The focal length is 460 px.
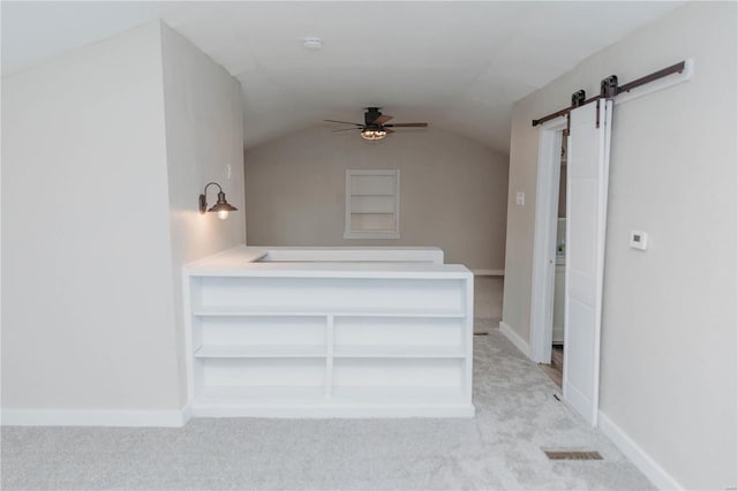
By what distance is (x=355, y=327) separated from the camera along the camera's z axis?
2.98 metres

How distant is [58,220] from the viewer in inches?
100

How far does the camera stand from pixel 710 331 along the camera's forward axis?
1.85 meters

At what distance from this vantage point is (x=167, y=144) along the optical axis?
252 centimetres

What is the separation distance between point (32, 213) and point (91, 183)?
0.38 meters

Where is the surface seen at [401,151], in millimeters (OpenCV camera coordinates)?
(523, -1495, 7332)

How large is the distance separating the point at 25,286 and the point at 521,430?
2945 mm

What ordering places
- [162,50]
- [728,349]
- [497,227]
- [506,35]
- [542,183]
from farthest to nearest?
1. [497,227]
2. [542,183]
3. [506,35]
4. [162,50]
5. [728,349]

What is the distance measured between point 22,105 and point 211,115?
106 cm

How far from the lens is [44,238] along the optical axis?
2.57 metres

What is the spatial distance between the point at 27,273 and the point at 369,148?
538cm

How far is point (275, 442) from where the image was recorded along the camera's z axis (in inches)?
99.8

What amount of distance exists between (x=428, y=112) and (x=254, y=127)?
2147 mm

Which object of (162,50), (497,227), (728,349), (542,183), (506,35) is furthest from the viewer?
(497,227)

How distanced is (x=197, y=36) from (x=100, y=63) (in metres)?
0.56

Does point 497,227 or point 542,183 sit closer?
point 542,183

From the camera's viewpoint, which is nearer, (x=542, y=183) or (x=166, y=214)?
(x=166, y=214)

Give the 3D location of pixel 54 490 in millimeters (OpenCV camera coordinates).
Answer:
(-1438, 1121, 2109)

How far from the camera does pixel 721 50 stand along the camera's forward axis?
181 centimetres

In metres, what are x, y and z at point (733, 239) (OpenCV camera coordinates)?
(1.37, -0.02, 1.73)

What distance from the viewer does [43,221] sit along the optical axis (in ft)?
8.38

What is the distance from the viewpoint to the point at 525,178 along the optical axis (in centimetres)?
407
